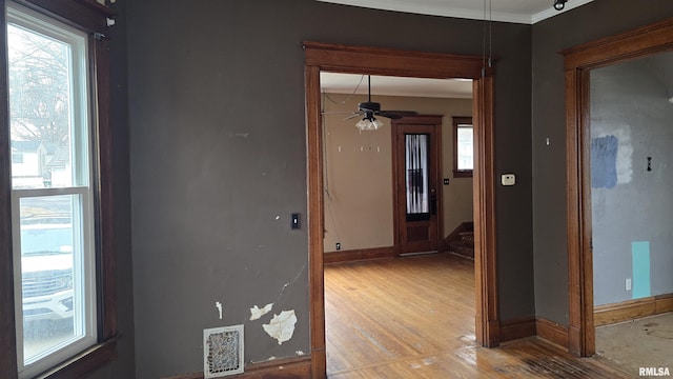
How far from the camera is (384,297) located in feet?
16.8

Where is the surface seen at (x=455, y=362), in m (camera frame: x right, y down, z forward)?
(0.94, 1.36, 3.26)

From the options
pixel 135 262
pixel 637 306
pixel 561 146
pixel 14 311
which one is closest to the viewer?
pixel 14 311

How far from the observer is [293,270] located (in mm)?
2994

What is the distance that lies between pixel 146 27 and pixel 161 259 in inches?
58.8

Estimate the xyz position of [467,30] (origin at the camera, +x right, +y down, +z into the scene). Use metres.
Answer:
(1.11, -1.35, 3.51)

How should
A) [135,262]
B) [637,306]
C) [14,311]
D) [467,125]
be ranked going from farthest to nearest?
[467,125] → [637,306] → [135,262] → [14,311]

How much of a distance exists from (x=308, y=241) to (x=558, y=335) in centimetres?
230

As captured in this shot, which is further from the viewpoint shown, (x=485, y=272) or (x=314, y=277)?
(x=485, y=272)

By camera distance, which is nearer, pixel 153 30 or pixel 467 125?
pixel 153 30

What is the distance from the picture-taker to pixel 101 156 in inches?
88.7

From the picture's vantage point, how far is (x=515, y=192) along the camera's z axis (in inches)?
145

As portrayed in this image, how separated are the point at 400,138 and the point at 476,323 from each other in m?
4.46

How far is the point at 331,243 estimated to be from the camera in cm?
714

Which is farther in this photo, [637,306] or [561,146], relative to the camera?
[637,306]

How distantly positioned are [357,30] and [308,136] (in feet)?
3.00

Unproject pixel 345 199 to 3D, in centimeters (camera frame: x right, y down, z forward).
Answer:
(16, 17, 720)

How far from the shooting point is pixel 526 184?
3.71 meters

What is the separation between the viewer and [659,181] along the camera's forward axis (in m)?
4.24

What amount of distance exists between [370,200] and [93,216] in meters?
5.49

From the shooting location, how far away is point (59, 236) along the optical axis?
2.02 m

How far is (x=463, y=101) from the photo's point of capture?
26.2 feet

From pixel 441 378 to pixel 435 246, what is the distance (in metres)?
5.00
